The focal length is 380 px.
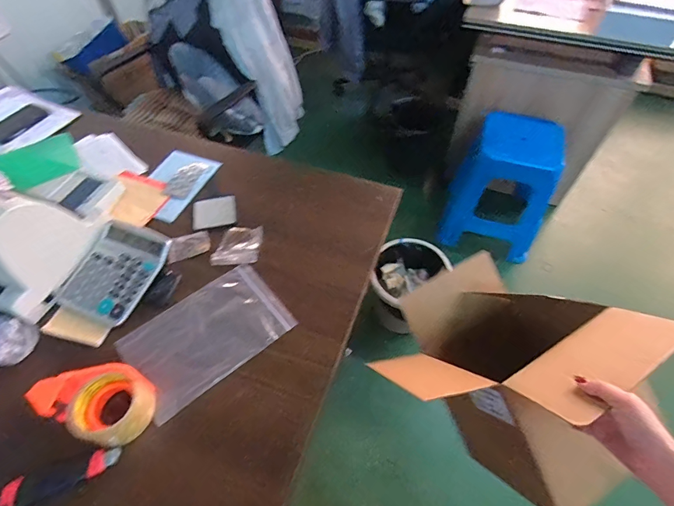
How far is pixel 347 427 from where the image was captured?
123.1cm

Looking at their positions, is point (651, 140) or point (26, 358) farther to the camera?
point (651, 140)

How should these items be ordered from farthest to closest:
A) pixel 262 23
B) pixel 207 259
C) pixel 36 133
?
pixel 262 23
pixel 36 133
pixel 207 259

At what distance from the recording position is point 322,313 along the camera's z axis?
680mm

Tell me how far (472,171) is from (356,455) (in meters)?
1.14

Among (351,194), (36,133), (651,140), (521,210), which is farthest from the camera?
(651,140)

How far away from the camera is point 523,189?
4.898 ft

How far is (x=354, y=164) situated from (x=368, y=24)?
29.93 inches

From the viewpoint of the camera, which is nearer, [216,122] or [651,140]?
[216,122]

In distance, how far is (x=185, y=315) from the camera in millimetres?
670

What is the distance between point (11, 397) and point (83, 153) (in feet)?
2.06

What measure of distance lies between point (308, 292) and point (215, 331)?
0.578 ft

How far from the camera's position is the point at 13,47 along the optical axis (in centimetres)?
161.6

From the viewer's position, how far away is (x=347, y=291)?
700 mm

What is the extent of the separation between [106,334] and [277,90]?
122.2cm

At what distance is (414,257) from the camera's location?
137.2 cm

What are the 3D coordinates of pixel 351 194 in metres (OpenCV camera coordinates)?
(0.033, -0.129, 0.844)

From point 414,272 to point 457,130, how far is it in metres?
1.11

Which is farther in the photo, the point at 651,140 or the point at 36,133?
the point at 651,140

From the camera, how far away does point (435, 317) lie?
0.67 m

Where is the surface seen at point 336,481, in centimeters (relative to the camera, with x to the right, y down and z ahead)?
(-0.3, 70.6, 117.1)

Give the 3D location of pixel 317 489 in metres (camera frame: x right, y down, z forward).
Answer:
(-0.059, 0.718, 1.151)

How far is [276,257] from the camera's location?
74.8 cm
